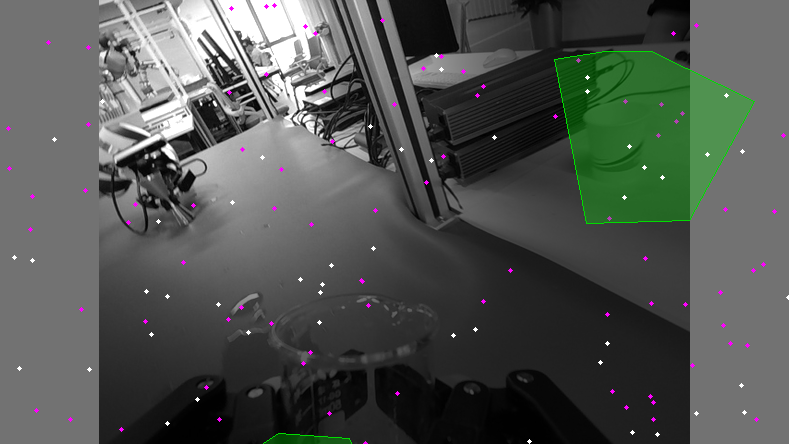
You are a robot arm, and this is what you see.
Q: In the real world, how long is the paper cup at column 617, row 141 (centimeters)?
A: 10.2 cm
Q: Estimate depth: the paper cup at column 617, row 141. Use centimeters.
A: 41.5 cm
